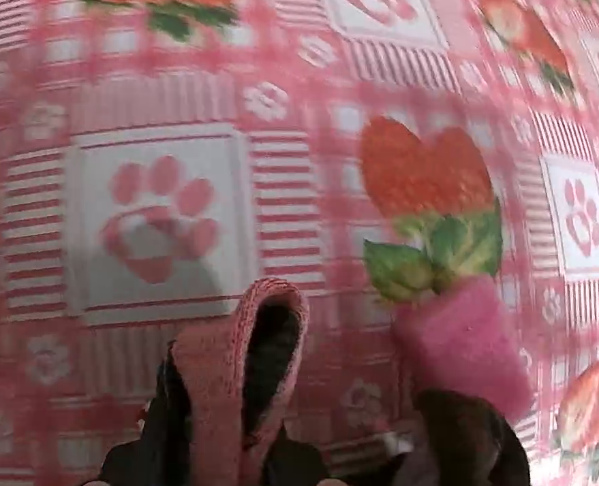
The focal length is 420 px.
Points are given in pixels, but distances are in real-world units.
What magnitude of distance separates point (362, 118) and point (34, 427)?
0.188 metres

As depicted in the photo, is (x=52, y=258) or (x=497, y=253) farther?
(x=497, y=253)

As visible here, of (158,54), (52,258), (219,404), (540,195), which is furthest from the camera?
(540,195)

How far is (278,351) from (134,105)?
11.8 centimetres

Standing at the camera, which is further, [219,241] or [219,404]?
[219,241]

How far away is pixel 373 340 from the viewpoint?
16.5 centimetres

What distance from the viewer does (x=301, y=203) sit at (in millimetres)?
166

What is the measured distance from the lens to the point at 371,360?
164 mm

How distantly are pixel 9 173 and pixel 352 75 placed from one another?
156 millimetres

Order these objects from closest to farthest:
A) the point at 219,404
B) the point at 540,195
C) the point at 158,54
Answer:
the point at 219,404 → the point at 158,54 → the point at 540,195

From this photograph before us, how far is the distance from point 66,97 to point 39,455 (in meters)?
0.147

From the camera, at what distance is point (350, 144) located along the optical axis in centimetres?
17.8

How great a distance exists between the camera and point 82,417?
0.129 metres

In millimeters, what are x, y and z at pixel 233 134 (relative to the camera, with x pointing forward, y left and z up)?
(164, 25, 44)

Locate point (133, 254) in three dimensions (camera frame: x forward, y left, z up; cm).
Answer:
(14.5, 6.0, -0.4)

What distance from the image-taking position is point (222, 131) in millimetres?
163

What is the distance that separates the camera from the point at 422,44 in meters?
0.205

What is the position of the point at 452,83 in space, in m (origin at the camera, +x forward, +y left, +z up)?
(0.205, -0.085, 0.087)

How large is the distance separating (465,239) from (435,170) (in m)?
0.034

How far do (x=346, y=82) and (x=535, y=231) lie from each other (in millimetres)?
125

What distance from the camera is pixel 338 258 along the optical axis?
16.7cm

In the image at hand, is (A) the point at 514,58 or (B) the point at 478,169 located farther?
(A) the point at 514,58

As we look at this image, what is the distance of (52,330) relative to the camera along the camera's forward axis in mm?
131
